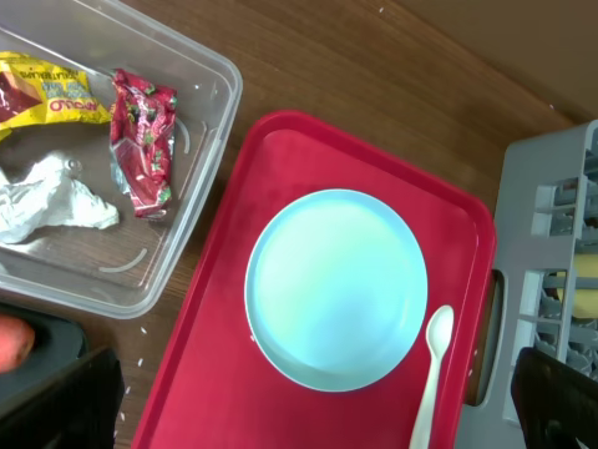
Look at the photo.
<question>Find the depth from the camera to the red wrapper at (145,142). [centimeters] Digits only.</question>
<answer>32.7</answer>
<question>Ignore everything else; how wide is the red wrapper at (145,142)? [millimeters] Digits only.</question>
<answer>46</answer>
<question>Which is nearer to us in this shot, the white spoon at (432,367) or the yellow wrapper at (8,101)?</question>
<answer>yellow wrapper</answer>
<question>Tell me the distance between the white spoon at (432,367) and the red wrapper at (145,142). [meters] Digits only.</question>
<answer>0.348</answer>
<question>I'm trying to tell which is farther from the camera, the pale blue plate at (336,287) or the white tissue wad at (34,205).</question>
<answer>pale blue plate</answer>
